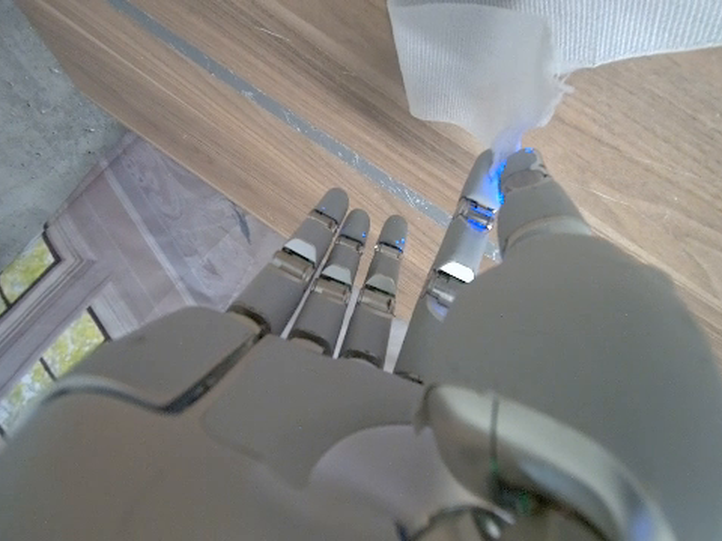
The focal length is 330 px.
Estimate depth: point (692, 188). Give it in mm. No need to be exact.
159 mm
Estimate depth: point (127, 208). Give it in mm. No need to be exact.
531 mm
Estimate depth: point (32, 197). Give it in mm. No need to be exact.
598 mm
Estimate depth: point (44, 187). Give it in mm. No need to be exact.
604 mm
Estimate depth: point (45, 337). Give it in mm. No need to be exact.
461 mm
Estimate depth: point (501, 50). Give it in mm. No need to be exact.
163 mm
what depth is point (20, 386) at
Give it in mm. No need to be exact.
454 mm
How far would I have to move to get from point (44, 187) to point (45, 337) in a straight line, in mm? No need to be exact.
282 mm
